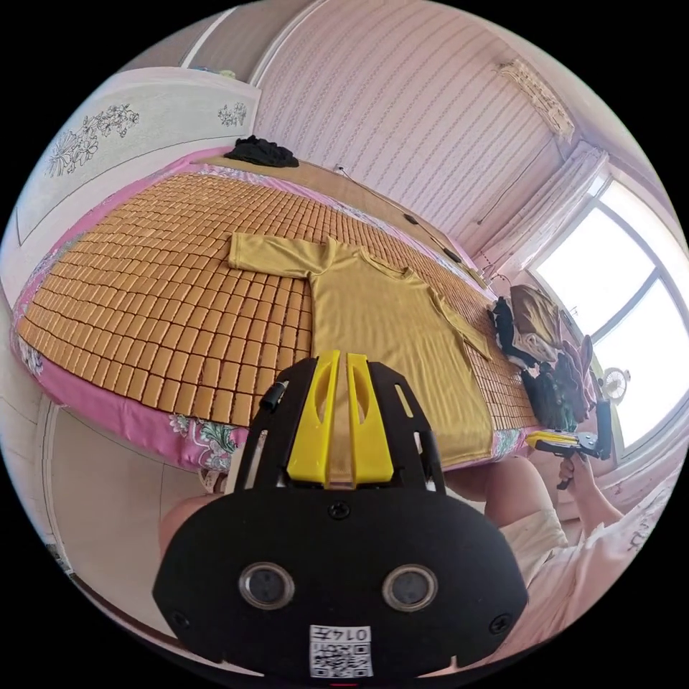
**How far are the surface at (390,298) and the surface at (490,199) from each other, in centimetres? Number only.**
199.7

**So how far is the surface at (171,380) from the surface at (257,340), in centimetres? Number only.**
12.6

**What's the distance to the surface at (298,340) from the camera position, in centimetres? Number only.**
29.9

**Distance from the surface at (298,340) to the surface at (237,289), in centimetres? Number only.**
13.6

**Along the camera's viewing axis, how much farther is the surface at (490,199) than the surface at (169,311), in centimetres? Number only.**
108.3

